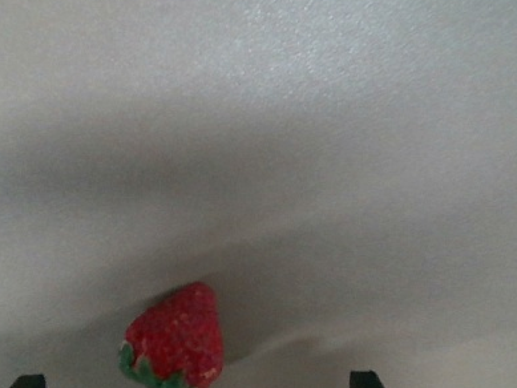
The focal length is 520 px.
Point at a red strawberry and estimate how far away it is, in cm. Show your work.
Pixel: (172, 351)
Edge pixels: (142, 381), (216, 308)
Size in the image = sqrt((216 - 142)**2 + (381 - 308)**2) = 104 px
True size ~ 3.1 cm
Distance = focal length * true size / size in the image = 520 * 3.1 / 104 = 15.5 cm
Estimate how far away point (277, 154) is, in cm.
16.4
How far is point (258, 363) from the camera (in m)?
0.179
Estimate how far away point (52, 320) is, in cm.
17.5
